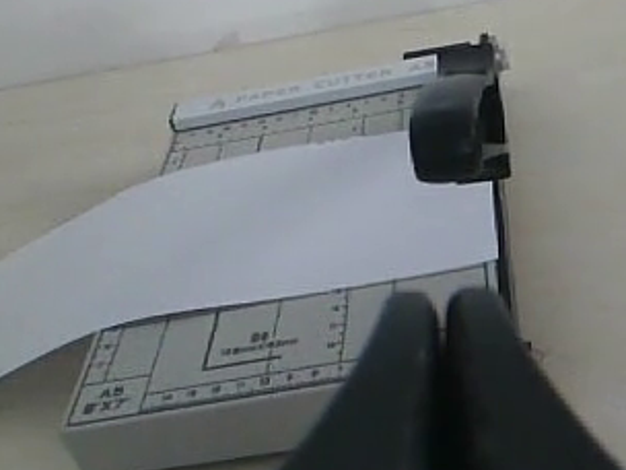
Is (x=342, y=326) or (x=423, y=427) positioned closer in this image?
(x=423, y=427)

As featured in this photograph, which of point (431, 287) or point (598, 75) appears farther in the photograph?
point (598, 75)

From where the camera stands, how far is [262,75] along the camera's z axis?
0.718m

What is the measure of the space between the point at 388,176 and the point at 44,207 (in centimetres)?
25.3

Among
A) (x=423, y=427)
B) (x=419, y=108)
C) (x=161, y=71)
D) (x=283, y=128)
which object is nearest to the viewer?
(x=423, y=427)

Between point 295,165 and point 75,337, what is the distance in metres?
0.134

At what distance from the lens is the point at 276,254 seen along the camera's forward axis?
48.0cm

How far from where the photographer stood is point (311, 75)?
69.7 centimetres

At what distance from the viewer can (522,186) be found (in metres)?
0.530

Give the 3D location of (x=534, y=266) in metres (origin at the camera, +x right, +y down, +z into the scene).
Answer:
(0.104, 0.016, 0.479)

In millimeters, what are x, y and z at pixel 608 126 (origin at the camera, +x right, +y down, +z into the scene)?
(163, -58, 547)

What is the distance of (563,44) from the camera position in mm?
632

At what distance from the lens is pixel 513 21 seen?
67.5cm

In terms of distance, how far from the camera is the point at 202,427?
16.79 inches

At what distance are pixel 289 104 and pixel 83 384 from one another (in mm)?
208

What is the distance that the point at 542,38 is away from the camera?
644mm

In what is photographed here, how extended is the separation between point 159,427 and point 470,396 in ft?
1.144

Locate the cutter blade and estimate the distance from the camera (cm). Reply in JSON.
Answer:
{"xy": [458, 130], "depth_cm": 25.5}
